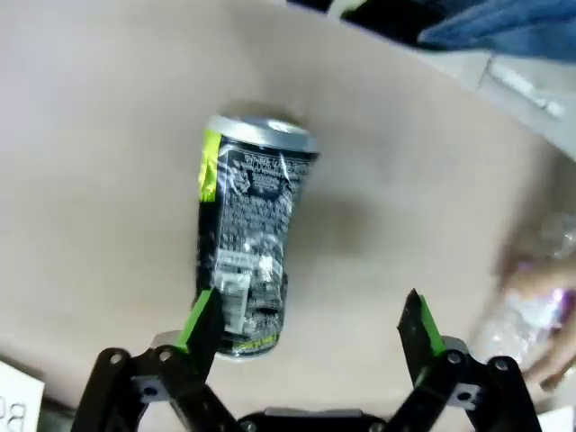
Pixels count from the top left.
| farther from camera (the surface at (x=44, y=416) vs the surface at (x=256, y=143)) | the surface at (x=44, y=416) |
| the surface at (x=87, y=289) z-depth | 7.5 inches |
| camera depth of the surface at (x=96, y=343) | 8.3 inches |
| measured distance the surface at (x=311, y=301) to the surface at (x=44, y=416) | 11.7 inches |
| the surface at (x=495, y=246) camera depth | 8.0 inches |
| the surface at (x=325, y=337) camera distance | 8.6 inches |
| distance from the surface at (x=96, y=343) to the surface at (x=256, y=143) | 8.1 inches |
